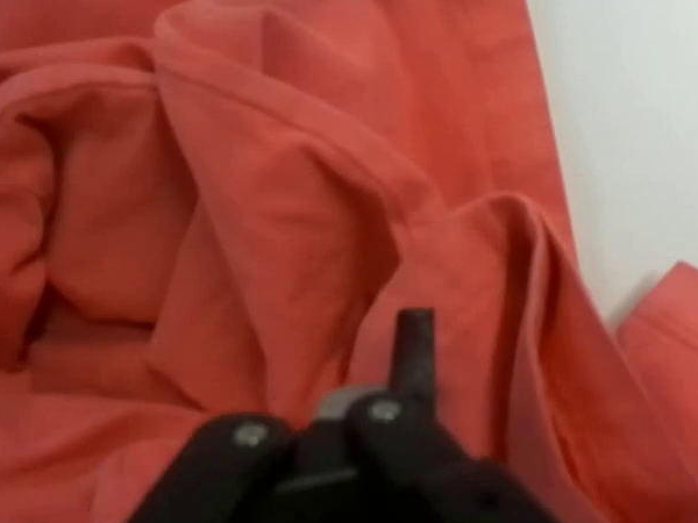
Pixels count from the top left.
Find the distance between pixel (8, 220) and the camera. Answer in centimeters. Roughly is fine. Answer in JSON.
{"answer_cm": 24}
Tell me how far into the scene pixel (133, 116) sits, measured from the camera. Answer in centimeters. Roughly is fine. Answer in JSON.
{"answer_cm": 24}
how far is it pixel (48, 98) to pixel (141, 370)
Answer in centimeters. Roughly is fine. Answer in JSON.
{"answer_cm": 8}
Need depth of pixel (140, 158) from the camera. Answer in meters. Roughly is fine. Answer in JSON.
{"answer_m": 0.24}
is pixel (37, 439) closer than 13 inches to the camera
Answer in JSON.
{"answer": true}
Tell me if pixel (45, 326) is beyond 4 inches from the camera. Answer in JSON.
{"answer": true}
